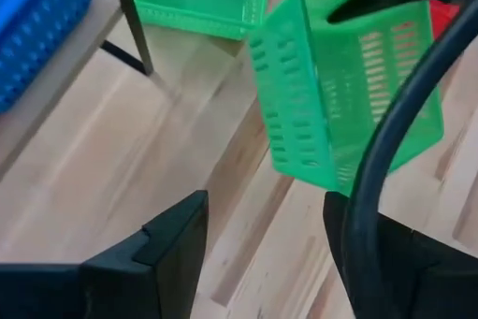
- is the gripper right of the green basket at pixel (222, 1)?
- yes
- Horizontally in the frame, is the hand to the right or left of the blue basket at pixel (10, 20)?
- right
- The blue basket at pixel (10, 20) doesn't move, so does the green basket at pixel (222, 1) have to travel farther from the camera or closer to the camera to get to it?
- closer
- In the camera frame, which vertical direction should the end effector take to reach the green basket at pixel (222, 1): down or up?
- up
